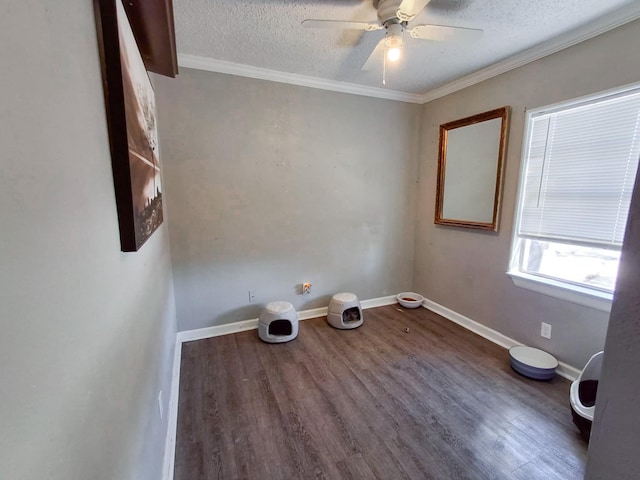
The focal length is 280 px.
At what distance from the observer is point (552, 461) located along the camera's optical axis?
1.49 meters

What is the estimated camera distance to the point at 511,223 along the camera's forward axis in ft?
8.12

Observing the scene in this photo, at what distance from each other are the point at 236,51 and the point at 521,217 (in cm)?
275

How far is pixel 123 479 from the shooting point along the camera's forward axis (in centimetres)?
77

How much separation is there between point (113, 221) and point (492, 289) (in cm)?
297

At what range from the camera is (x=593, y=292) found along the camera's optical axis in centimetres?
199

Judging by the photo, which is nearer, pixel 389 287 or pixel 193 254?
pixel 193 254

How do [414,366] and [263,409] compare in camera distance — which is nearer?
[263,409]

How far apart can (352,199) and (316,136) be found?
31.0 inches

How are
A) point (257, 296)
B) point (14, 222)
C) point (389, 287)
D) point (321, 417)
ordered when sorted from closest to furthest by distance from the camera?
point (14, 222)
point (321, 417)
point (257, 296)
point (389, 287)

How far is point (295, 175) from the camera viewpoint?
2863 millimetres

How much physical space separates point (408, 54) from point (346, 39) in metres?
0.58

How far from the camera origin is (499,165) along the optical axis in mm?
2520

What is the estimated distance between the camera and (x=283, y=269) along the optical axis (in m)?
2.97

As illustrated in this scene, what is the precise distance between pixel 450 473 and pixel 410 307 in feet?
6.76

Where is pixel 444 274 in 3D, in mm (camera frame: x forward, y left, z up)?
(3201, -1421, -394)

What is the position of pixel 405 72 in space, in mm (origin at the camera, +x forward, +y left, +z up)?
(2637, -804, 1575)

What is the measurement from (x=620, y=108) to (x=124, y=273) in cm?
290

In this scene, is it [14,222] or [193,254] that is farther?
[193,254]

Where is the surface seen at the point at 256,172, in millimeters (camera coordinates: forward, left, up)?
(2709, 613, 652)

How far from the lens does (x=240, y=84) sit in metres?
2.55

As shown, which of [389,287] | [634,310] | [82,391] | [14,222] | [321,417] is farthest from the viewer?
[389,287]

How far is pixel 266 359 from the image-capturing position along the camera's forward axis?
237cm
